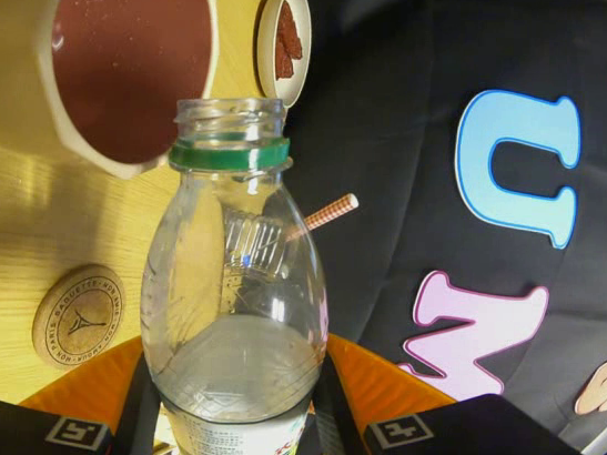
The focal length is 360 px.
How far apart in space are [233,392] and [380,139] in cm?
62.0

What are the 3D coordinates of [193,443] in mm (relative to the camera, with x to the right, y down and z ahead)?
(-35, 95, 110)

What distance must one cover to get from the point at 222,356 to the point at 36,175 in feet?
0.616

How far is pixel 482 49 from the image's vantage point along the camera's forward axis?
0.628 metres

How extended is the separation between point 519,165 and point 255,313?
2.270ft

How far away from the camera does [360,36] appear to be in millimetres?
671

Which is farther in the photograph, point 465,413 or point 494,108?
point 494,108

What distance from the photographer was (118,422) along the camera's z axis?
0.250ft

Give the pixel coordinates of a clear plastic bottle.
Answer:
(233, 293)

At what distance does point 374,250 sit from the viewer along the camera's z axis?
637 millimetres

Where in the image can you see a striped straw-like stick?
(331, 211)

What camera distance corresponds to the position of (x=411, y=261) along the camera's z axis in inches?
24.76

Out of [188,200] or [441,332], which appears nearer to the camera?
[188,200]

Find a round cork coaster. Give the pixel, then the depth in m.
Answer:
(79, 315), 0.241 m

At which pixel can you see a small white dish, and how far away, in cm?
(285, 43), 52.3 cm

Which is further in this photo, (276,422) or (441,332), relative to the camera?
(441,332)

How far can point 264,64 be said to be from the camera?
446 millimetres

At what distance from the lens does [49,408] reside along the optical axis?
7.3 cm

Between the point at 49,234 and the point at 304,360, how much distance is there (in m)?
0.204

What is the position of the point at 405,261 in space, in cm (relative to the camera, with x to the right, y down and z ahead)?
(18.3, 7.1, 63.0)

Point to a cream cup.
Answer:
[74, 49]

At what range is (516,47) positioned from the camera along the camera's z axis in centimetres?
61.7
